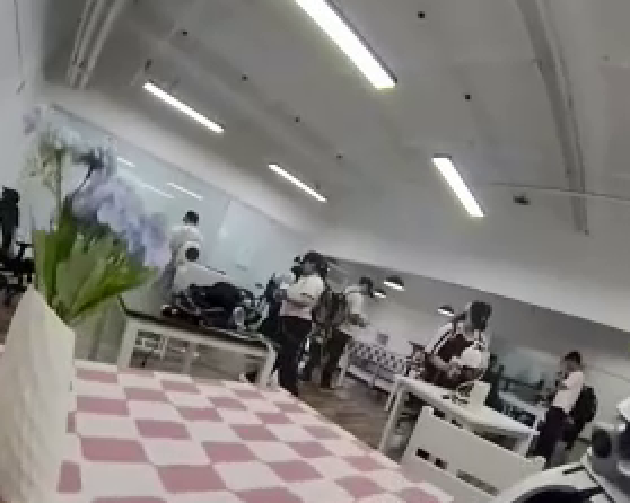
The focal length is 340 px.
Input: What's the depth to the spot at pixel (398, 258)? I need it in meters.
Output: 5.18
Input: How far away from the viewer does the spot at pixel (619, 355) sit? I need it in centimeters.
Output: 333
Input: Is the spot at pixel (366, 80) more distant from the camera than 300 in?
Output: No.
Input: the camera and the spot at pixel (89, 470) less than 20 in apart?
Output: Yes.
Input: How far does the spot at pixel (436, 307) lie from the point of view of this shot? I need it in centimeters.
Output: 493
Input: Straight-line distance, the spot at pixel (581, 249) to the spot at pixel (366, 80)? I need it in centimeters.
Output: 339
